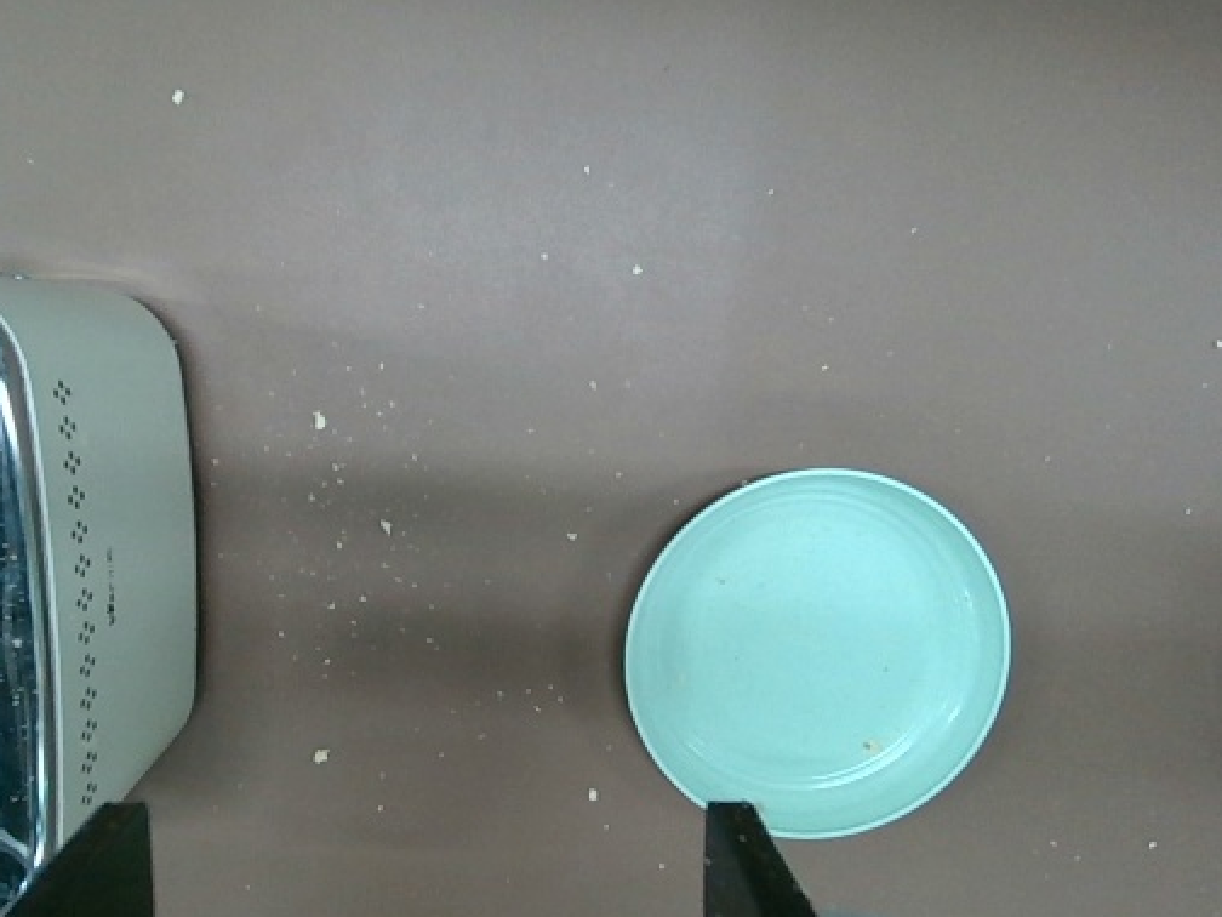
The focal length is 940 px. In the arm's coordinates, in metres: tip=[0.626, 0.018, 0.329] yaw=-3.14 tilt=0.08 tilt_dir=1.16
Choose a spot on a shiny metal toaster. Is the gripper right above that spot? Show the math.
Shiny metal toaster: at (110, 602)
Going straight down, the gripper lands at: (491, 484)
Offset right in the image ≈ -0.150 m
Offset up in the image ≈ -0.024 m
Image right, in the arm's axes = (cos(yaw), sin(yaw)) = (cos(-3.14), sin(-3.14)) = (-1.000, -0.002)
Image up, in the arm's axes = (-sin(yaw), cos(yaw)) = (0.002, -1.000)
Move = offset right × image right + offset up × image up = -0.150 × (-1.000, -0.002) + (-0.024) × (0.002, -1.000) = (0.150, 0.024) m
Goal = tip + move = (0.626, 0.018) + (0.150, 0.024) = (0.776, 0.042) m
Distance to move = √(0.150² + 0.024²) = 0.152 m
Lined up (within 0.02 m)? 0.152 ≥ 0.02, so no
